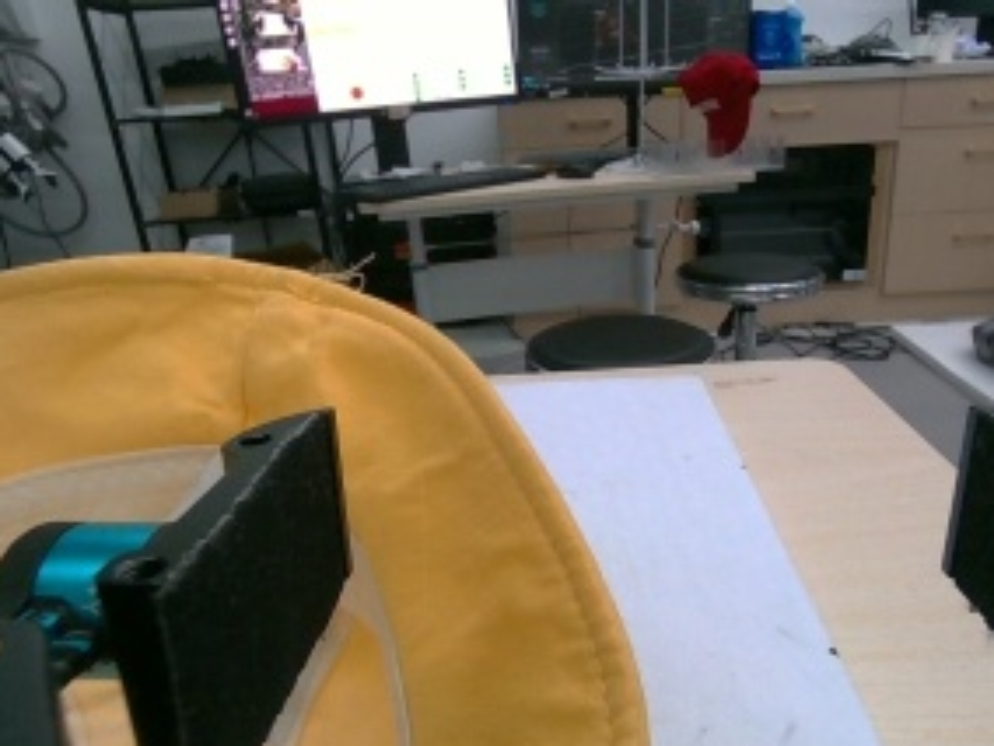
Input: What's the camera's distance to the hat at 719,82? Answer in meters. Return JSON.
Output: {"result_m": 1.53}
Input: Can you estimate how long the hat at 719,82 is? Answer in meters. Return JSON.
Output: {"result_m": 0.18}
Input: gripper aperture needed for the hat at 719,82? Answer in meters. Return JSON.
Output: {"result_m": 0.12}
